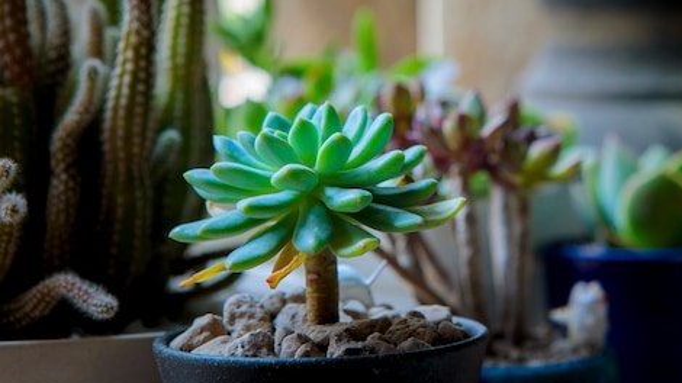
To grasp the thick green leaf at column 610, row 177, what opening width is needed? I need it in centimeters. roughly 1.9 cm
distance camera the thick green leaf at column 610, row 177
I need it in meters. Somewhere near 0.788 m.
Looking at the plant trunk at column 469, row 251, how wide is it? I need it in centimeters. Just about 0.8 cm.
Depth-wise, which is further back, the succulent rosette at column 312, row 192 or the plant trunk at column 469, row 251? The plant trunk is further away.
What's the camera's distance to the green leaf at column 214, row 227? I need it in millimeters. 483 mm, roughly.
